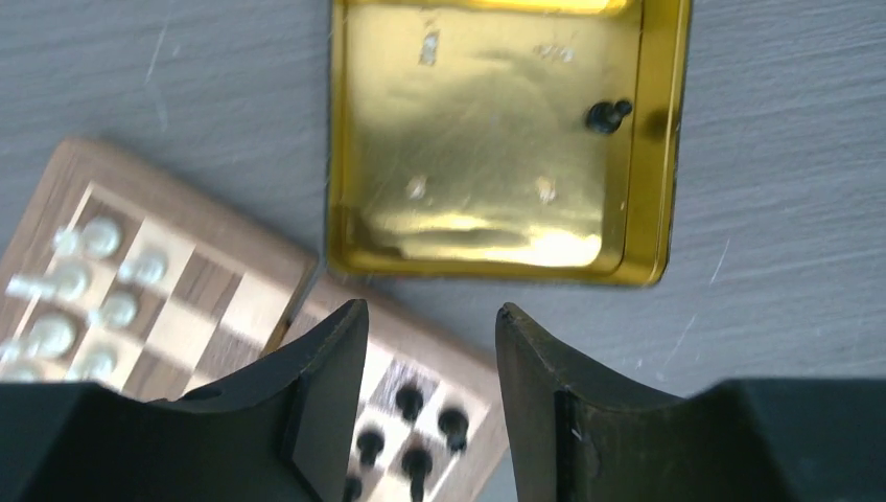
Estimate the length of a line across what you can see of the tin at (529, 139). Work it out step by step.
Real size: about 17.9 cm
Edge pixels: (329, 134), (677, 143)
Apparent size = sqrt((677 - 329)^2 + (143 - 134)^2) = 348 px
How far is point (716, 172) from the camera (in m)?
0.274
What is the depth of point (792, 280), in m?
0.284
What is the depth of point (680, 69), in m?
0.220
